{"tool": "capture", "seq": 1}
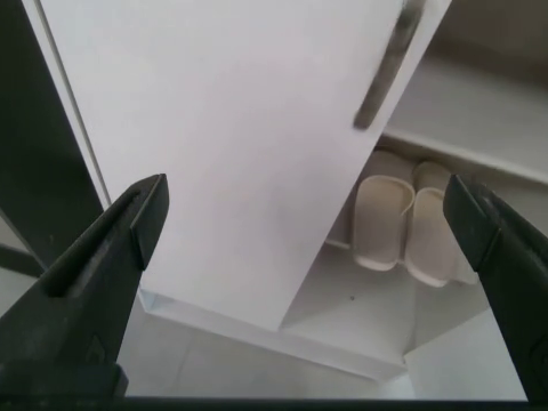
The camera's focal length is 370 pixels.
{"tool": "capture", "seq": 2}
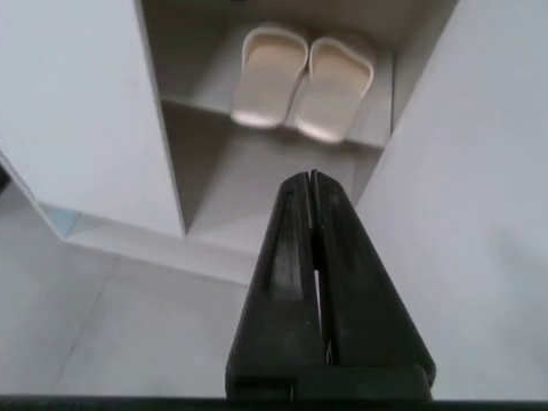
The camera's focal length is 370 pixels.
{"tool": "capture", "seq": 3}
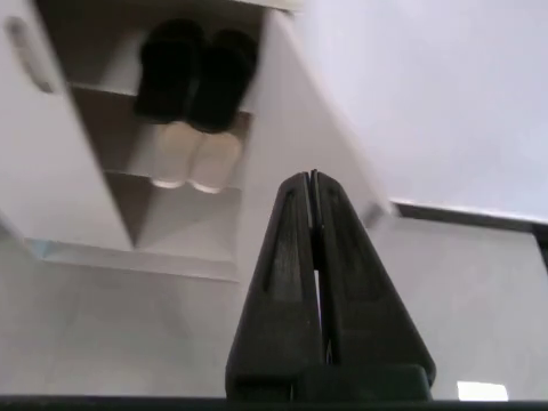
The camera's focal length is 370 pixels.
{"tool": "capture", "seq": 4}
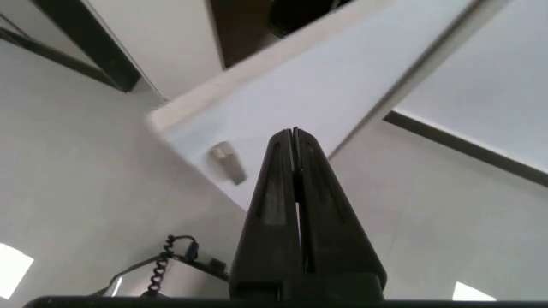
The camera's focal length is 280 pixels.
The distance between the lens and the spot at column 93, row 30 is 0.757 meters.
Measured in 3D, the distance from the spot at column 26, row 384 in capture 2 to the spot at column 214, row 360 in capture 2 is 0.289 meters.
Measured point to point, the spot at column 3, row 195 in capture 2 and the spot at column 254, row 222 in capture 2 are 0.528 meters apart.
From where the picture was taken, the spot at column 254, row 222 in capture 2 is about 0.639 meters away.
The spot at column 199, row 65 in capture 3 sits 0.573 meters from the camera.
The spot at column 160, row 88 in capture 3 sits 0.579 meters from the camera.
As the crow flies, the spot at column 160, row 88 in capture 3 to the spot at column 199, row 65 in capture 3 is 0.070 meters.
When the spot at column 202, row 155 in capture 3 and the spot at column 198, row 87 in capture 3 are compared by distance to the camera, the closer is the spot at column 198, row 87 in capture 3.
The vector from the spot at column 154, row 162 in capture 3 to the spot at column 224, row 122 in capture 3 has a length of 0.204 meters.
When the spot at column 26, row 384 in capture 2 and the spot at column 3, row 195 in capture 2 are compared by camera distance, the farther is the spot at column 3, row 195 in capture 2.
